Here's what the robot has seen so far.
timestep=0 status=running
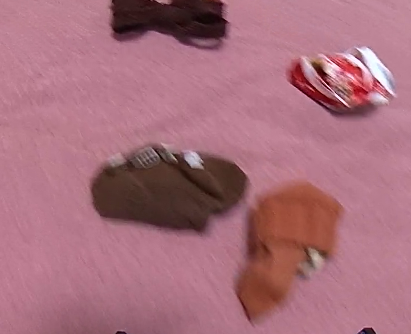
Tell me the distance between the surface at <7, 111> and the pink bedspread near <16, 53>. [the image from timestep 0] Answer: 5.9cm
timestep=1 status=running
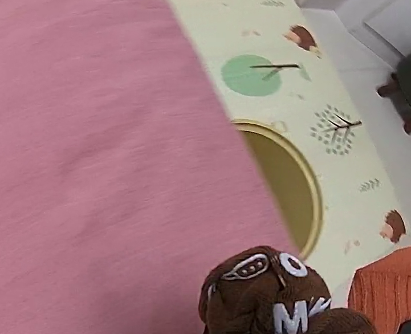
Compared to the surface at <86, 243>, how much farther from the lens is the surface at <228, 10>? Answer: 89.5cm
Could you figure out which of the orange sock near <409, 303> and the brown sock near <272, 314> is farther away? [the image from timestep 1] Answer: the orange sock
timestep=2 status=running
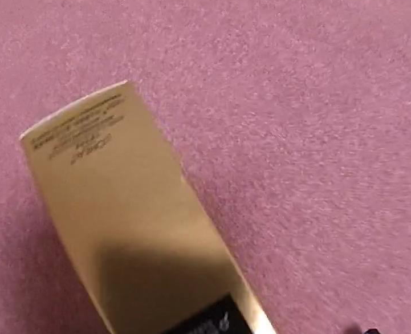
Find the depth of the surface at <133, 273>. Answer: 7.5cm
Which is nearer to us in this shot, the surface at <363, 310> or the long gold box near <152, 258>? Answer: the long gold box near <152, 258>
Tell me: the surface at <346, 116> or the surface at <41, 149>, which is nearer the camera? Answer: the surface at <41, 149>
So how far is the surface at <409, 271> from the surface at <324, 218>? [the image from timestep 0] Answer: 10.9cm
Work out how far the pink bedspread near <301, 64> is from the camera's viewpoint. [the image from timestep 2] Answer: 14.4cm
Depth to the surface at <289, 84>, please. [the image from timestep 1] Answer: 110.7cm
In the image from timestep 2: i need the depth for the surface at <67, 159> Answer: 8.3cm
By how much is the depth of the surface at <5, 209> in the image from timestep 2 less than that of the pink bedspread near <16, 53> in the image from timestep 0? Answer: 13.5cm
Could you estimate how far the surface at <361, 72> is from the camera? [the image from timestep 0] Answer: 28.1cm
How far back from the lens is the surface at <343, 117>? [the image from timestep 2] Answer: 13.8cm
